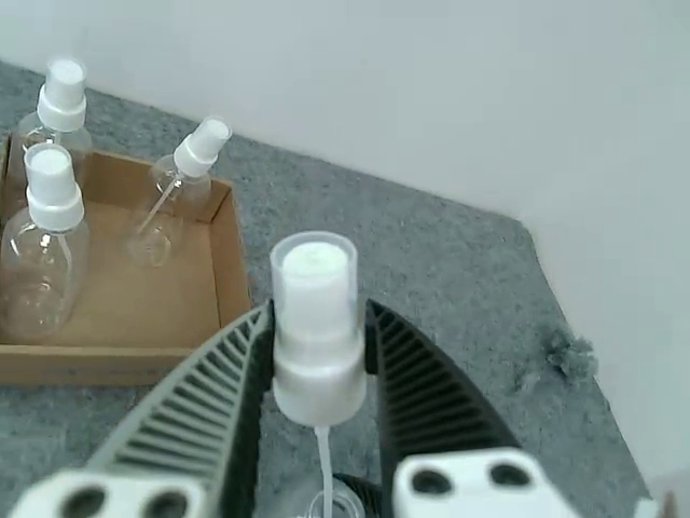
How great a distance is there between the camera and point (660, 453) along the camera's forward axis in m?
0.623

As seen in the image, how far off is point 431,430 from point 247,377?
0.039 metres

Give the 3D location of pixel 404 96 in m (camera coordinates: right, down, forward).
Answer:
(0.077, -0.205, 0.603)

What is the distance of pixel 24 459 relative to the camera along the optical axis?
12.24 inches

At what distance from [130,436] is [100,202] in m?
0.413

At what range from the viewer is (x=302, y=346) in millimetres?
120

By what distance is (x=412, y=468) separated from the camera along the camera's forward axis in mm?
76

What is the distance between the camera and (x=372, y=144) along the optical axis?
65.8 centimetres

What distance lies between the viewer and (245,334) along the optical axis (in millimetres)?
119

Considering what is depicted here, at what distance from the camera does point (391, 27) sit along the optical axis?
528mm

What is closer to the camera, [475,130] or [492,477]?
[492,477]

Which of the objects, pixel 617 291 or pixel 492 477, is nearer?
pixel 492 477

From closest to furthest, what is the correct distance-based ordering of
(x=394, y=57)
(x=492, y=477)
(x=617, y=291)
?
(x=492, y=477) < (x=394, y=57) < (x=617, y=291)

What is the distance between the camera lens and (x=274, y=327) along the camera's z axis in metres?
0.126

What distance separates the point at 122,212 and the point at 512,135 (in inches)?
20.13

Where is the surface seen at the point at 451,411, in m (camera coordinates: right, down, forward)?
(0.020, 0.028, 0.090)

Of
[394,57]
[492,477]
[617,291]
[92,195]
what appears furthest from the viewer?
[617,291]

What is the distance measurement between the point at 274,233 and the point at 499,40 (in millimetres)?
336

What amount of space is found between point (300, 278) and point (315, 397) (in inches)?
1.32

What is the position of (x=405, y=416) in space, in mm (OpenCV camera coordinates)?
(12, 29, 92)

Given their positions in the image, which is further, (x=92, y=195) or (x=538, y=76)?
(x=538, y=76)

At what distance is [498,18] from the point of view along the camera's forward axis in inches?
20.97

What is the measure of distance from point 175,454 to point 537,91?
652 millimetres
